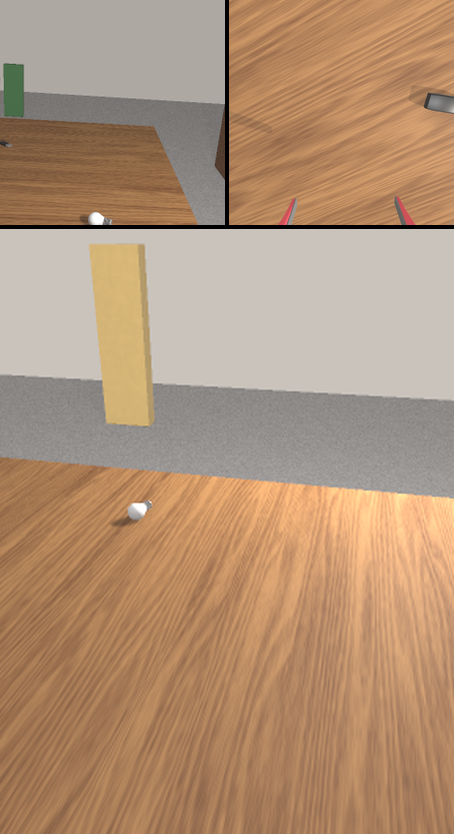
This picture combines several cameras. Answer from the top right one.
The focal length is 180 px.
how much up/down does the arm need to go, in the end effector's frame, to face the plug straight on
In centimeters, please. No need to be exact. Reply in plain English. About 6 cm up.
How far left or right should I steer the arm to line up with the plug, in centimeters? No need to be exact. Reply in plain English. That's 9 cm right.
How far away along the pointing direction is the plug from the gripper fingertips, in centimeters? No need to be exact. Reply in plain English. 4 cm.
